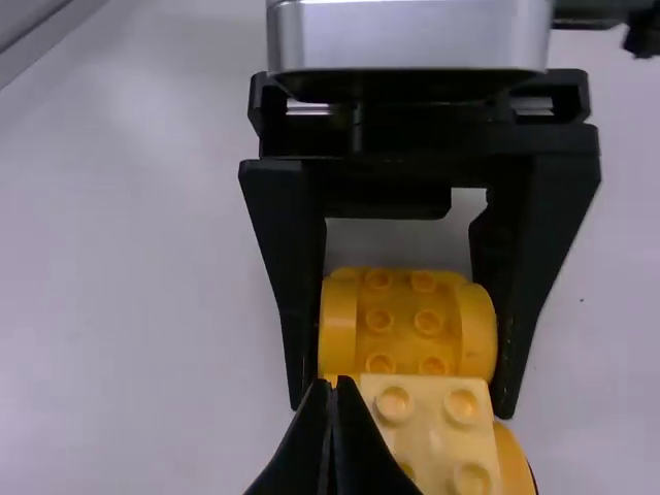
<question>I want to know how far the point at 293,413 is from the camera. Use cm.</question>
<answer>14.0 centimetres</answer>
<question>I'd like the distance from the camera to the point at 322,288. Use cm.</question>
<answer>13.0 centimetres</answer>
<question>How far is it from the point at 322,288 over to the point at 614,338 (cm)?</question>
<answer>11.8 centimetres</answer>
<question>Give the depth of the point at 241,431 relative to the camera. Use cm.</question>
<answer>13.6 centimetres</answer>
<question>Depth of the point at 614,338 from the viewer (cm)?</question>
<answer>15.6 centimetres</answer>
